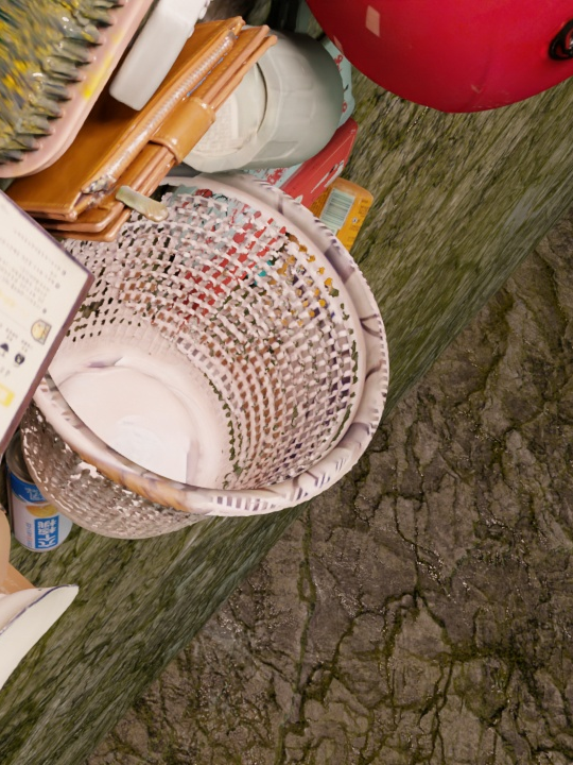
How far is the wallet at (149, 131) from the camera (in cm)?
46.4
